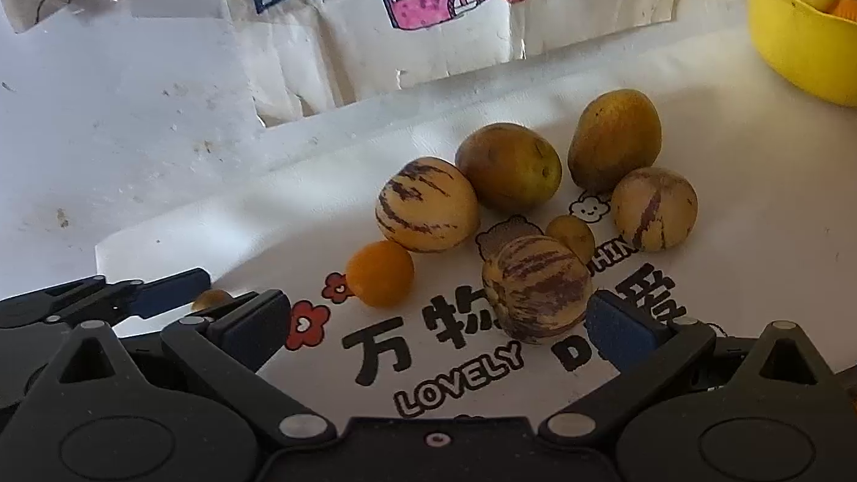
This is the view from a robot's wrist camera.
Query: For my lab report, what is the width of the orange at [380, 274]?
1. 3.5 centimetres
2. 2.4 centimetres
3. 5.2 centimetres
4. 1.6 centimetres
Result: 1
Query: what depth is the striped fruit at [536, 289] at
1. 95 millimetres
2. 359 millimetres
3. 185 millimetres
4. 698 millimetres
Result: 3
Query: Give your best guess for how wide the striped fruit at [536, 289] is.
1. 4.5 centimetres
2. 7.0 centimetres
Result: 1
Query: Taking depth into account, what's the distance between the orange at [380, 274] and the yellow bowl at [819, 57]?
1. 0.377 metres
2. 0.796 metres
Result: 1
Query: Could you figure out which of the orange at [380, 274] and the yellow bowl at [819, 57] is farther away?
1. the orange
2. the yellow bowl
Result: 2
